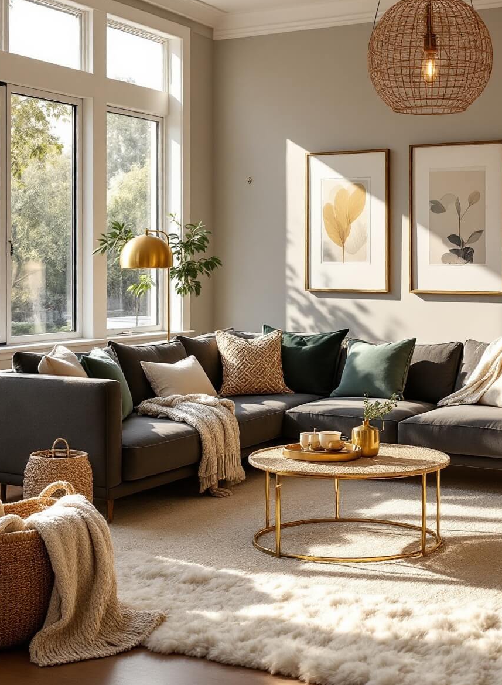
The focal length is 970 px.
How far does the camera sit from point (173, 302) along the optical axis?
7.97 m

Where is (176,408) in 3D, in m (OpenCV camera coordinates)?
(-0.43, 0.38, 5.52)

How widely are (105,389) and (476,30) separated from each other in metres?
2.78

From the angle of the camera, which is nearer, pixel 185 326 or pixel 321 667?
pixel 321 667

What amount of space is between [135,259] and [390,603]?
3340 mm

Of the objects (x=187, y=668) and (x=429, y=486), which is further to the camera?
(x=429, y=486)

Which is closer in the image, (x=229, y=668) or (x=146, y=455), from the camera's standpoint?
(x=229, y=668)

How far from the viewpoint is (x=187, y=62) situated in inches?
310

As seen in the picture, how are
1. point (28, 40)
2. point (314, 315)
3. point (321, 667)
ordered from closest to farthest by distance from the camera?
point (321, 667) → point (28, 40) → point (314, 315)

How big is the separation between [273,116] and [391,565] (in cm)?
479

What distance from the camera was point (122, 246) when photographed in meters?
7.03

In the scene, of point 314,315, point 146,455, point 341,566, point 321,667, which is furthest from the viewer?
point 314,315

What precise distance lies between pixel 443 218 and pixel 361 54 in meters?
1.44

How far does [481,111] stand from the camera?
7.06 m

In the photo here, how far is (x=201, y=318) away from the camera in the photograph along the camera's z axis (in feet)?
26.9

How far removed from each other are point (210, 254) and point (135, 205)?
0.87 m

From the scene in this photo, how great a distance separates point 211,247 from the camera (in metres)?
8.26

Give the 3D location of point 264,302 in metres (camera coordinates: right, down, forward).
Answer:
(0.11, -0.33, 8.05)

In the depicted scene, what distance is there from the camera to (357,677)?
112 inches

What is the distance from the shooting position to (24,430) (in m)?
5.04

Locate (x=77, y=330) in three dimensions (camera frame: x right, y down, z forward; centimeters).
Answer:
(-126, -8, 706)

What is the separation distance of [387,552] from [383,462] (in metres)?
0.39

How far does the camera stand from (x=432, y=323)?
24.1 ft
